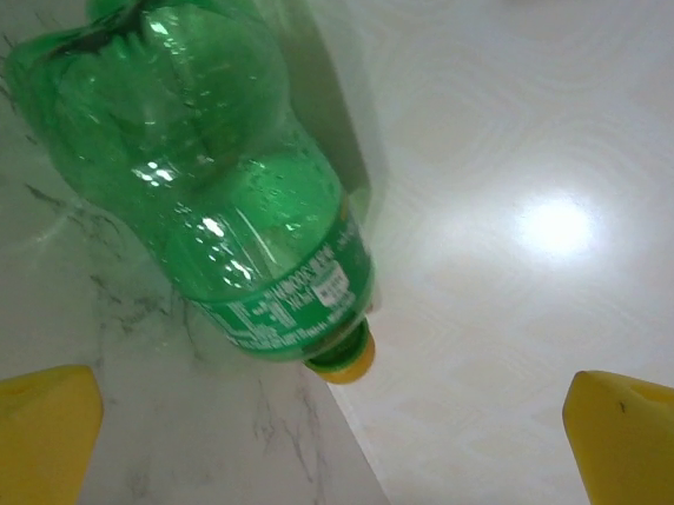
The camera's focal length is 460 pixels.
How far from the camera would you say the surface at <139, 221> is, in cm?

11.5 centimeters

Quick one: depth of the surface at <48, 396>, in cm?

7.8 centimeters

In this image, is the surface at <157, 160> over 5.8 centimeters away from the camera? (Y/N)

Y

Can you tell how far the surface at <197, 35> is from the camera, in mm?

99 millimeters

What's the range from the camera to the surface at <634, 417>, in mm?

77 millimeters

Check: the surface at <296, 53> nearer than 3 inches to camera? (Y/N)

N

